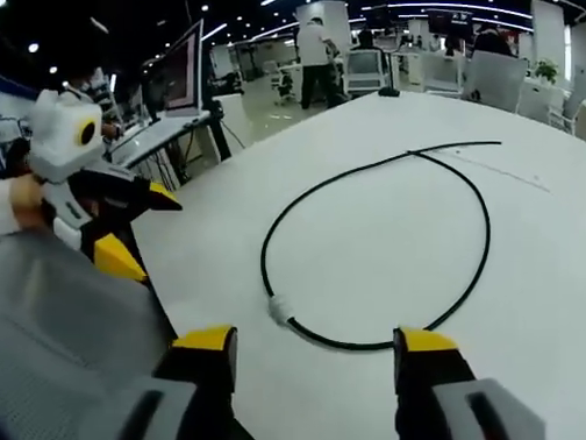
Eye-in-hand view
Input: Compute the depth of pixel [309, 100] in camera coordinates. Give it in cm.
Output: 364.0 centimetres.
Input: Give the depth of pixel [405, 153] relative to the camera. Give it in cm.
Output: 47.3 centimetres.
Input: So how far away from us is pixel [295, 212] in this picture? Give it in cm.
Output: 39.2 centimetres.
